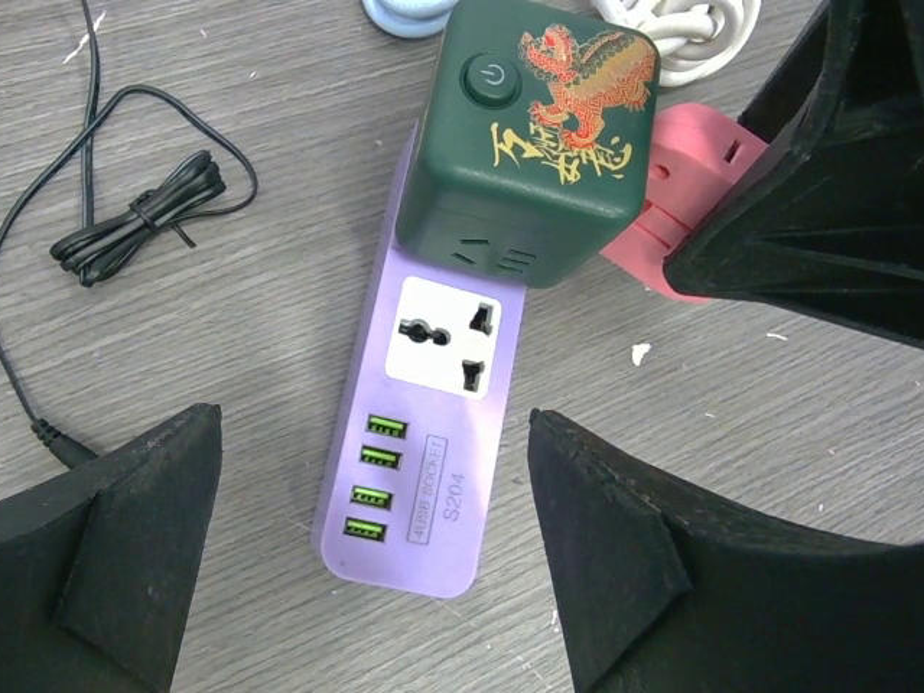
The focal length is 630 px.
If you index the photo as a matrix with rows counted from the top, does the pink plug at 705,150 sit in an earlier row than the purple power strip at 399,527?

yes

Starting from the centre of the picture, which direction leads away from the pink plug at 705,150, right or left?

left

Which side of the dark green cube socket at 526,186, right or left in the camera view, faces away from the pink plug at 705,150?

left

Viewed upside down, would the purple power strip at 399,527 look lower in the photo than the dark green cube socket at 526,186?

no

